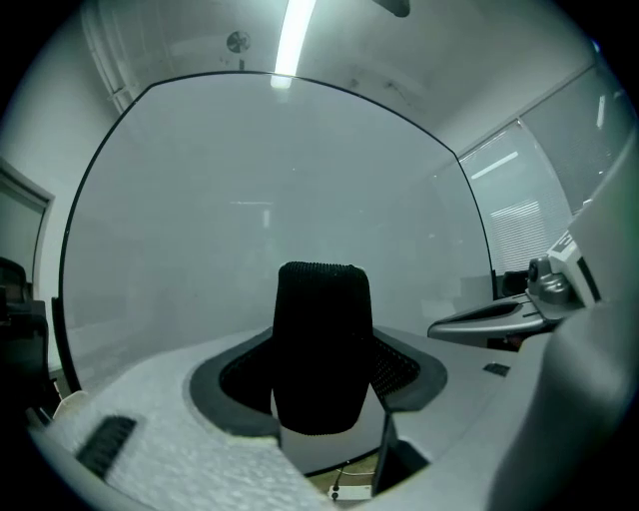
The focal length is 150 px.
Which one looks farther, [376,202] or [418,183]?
[418,183]

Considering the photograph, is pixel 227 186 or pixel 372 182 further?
pixel 372 182

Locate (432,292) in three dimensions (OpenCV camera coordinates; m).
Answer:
(0.207, 0.070, 0.236)

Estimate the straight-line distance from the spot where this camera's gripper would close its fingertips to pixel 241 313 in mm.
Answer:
97

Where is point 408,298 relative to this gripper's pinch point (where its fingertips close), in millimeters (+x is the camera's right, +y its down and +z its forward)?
(132, 16, 103)

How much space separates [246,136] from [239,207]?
4.79 inches

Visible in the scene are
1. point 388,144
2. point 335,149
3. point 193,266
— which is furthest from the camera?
point 388,144

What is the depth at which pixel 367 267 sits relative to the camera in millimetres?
198

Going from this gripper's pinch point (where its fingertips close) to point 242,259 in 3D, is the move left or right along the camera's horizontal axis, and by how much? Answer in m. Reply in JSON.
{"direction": "left", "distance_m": 0.092}

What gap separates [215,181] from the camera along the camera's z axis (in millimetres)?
156

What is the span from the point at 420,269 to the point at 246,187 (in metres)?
0.295

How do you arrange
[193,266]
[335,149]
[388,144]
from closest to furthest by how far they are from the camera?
[193,266] < [335,149] < [388,144]

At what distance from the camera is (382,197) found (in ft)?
0.763

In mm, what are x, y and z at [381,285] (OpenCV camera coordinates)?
(86, 44, 200)

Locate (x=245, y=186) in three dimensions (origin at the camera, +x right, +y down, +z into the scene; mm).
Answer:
(-93, -85, 165)

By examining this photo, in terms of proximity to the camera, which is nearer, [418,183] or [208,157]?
[208,157]

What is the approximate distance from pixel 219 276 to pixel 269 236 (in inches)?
2.80

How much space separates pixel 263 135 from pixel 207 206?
0.447 feet

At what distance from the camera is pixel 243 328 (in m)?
0.140

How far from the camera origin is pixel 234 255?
150 millimetres

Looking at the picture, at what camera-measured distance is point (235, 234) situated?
154mm

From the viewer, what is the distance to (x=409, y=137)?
33.4cm

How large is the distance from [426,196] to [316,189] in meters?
0.266

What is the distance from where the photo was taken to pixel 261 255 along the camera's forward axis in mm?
158

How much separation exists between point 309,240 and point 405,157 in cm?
32.4

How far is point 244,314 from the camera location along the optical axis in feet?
0.467
